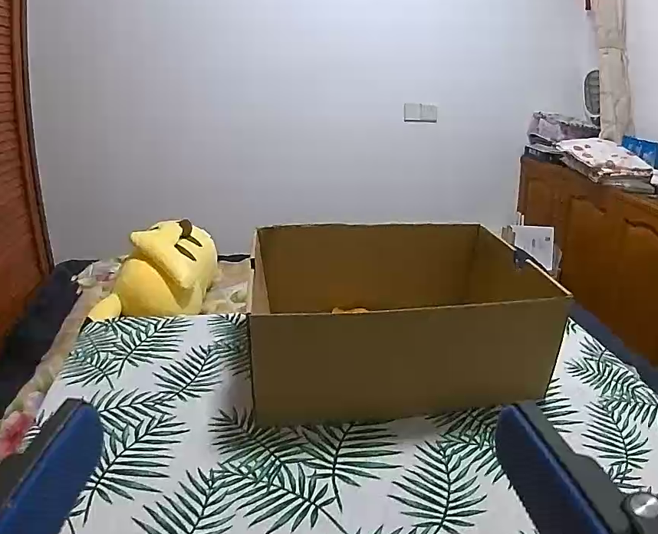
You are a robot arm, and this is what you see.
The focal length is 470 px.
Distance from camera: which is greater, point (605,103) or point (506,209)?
Point (506,209).
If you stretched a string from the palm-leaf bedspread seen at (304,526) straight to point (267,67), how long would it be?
79.8 inches.
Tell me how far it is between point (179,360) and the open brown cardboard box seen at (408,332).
11.0 inches.
